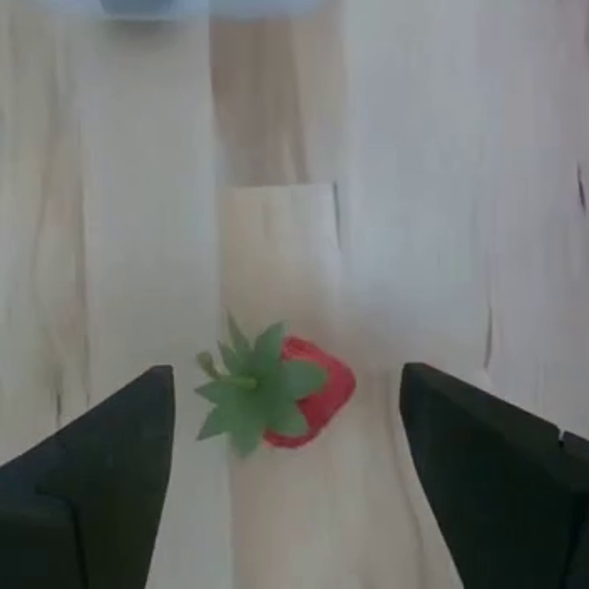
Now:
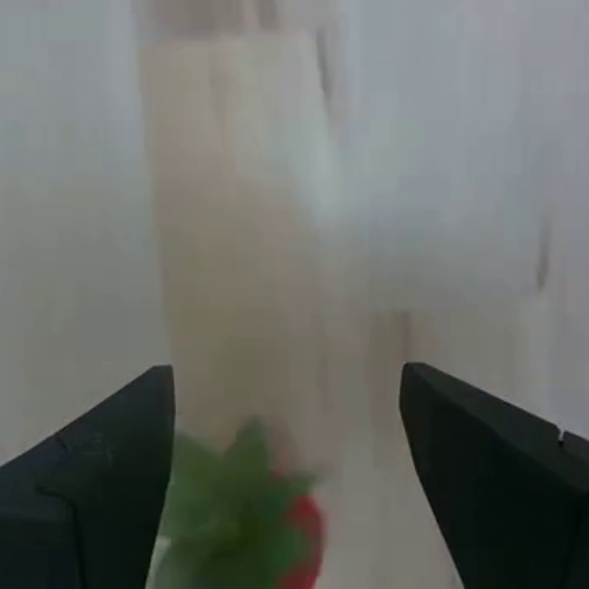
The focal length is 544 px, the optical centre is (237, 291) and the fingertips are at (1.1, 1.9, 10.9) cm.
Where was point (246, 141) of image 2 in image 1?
[284, 250]
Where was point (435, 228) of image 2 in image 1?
[412, 310]
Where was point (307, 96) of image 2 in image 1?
[326, 223]
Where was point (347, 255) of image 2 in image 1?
[350, 324]
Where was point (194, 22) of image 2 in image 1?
[253, 177]
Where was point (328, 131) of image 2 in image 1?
[339, 246]
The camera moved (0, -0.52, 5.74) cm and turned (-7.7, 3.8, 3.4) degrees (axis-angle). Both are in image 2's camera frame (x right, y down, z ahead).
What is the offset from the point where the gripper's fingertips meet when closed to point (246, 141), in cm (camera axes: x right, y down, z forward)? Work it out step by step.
Match in image 1: (284, 250)
Lens distortion: small
Without the rotation = (284, 250) rotated by (7.7, -3.8, -3.4) degrees = (244, 174)
Disparity in y = 174 - 141 = 33 px
Pixels from centre = 174 - 291 = -117 px
Depth = (focal length * move down - pixels from centre * move ahead) / disparity = (544 * (-0.52) - (-117) * 5.74) / 33 = (-282.88 - (-671.58)) / 33 = 388.7 / 33 = 11.8 cm
Right of the camera = (x - centre x) * depth / focal length = (246 - 237) * 11.8 / 544 = 0.2 cm
Down from the camera = (y - centre y) * depth / focal length = (141 - 291) * 11.8 / 544 = -3.3 cm
Offset = (right, down, depth) - fingertips = (0.2, -3.3, 11.8) - (1.1, 1.9, 10.9) = (-0.9, -5.2, 0.9) cm
Would closing now pinch that exact spot? no
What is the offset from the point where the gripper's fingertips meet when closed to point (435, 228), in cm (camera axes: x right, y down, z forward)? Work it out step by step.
Match in image 1: (412, 310)
Lens distortion: small
Without the rotation = (412, 310) rotated by (7.7, -3.8, -3.4) degrees = (372, 228)
Disparity in x = 372 - 435 = -63 px
Pixels from centre = 372 - 237 = 135 px
Depth = (focal length * move right - pixels from centre * move ahead) / disparity = (544 * 0 - 135 * 5.74) / (-63) = (0 - 774.9) / (-63) = -774.9 / (-63) = 12.3 cm
Right of the camera = (x - centre x) * depth / focal length = (435 - 237) * 12.3 / 544 = 4.5 cm
Down from the camera = (y - centre y) * depth / focal length = (228 - 291) * 12.3 / 544 = -1.4 cm
Offset = (right, down, depth) - fingertips = (4.5, -1.4, 12.3) - (1.1, 1.9, 10.9) = (3.4, -3.3, 1.4) cm
Would closing now pinch that exact spot? no
